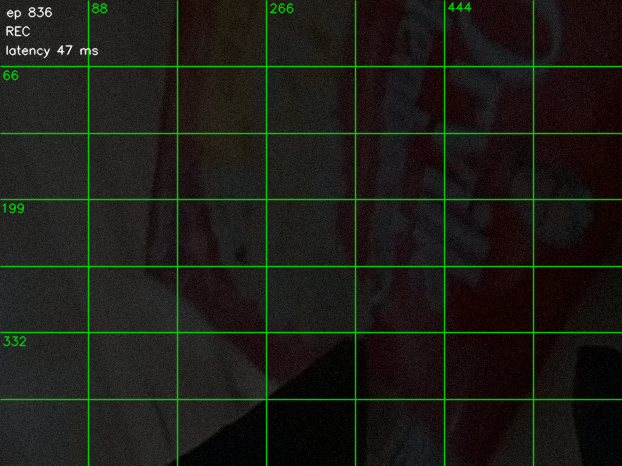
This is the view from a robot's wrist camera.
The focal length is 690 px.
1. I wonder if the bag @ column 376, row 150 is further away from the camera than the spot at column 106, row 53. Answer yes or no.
no
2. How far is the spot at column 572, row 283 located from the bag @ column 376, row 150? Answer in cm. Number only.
3.7
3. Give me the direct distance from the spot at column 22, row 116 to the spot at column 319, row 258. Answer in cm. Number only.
12.0
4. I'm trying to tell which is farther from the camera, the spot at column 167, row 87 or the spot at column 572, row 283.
spot at column 167, row 87
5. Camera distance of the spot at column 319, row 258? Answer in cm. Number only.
12.3
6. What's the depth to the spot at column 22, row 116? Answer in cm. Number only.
20.4
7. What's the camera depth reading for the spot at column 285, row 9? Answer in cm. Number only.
11.4
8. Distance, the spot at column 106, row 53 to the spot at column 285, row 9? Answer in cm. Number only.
7.3
